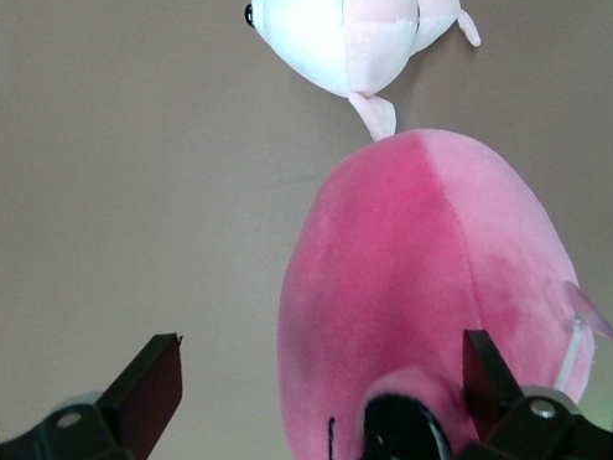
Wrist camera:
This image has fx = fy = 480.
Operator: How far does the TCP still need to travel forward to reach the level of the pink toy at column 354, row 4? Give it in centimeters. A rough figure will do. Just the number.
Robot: 14
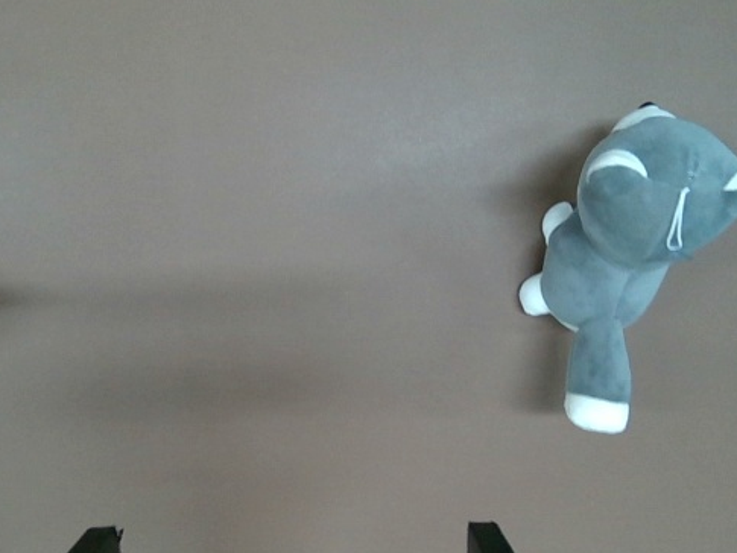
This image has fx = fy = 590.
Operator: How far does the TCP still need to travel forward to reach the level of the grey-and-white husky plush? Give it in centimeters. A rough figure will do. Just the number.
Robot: 27
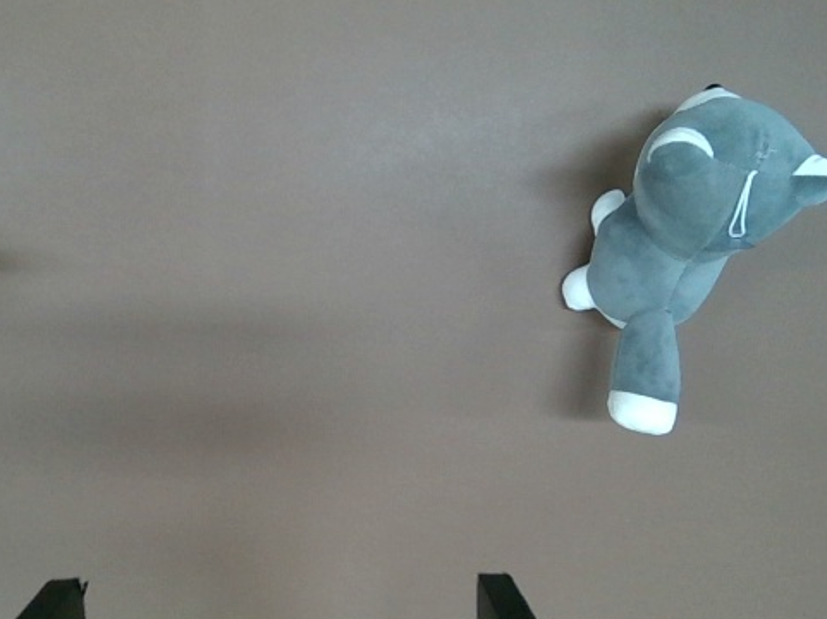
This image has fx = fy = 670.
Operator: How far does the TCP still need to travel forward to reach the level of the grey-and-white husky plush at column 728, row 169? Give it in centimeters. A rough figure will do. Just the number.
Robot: 30
